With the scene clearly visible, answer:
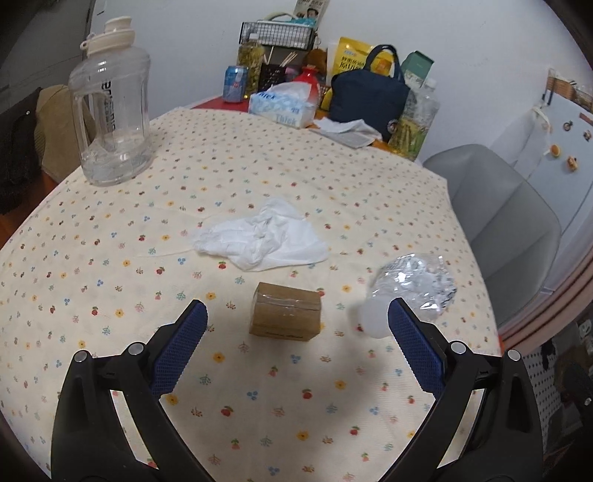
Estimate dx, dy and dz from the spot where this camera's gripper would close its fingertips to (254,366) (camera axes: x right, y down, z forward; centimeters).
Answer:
(-2.9, 5.4, 0.7)

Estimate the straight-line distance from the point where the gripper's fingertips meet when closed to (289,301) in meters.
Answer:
0.019

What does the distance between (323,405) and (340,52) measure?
0.851 metres

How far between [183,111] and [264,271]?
49.2 centimetres

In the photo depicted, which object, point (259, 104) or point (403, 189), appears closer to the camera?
point (403, 189)

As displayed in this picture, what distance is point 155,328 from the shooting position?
5.37 inches

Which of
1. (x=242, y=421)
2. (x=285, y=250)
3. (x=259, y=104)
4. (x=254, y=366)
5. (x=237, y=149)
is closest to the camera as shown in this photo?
(x=242, y=421)

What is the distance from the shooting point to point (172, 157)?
29.5 centimetres

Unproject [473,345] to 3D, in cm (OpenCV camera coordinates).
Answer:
(19.9, 12.1, 17.6)

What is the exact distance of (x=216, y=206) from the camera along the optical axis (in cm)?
24.1

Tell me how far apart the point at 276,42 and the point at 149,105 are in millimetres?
748

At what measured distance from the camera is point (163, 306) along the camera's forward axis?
150 millimetres

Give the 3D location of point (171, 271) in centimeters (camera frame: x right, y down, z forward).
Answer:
(-10.7, 2.9, 17.3)

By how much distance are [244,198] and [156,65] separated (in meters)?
1.109

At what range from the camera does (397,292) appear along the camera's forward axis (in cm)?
17.3

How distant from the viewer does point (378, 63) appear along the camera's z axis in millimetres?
541

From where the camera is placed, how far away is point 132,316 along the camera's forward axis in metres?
0.135

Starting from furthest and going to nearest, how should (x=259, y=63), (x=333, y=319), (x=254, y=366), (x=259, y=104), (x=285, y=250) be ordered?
(x=259, y=63) > (x=259, y=104) > (x=285, y=250) > (x=333, y=319) > (x=254, y=366)

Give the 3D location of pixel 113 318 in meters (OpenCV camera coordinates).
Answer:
(-0.144, 0.064, 0.128)

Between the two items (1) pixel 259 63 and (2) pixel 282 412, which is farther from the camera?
(1) pixel 259 63

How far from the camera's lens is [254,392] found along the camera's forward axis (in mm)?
125

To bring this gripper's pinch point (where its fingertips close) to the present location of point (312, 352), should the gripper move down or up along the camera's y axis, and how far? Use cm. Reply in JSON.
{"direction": "down", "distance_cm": 5.1}

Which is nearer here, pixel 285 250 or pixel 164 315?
pixel 164 315

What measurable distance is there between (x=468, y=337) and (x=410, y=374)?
0.331 ft

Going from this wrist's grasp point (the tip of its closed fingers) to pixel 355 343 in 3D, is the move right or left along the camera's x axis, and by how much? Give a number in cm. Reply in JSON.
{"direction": "right", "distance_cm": 4.8}

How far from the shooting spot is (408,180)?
413 millimetres

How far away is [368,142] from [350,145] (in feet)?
0.321
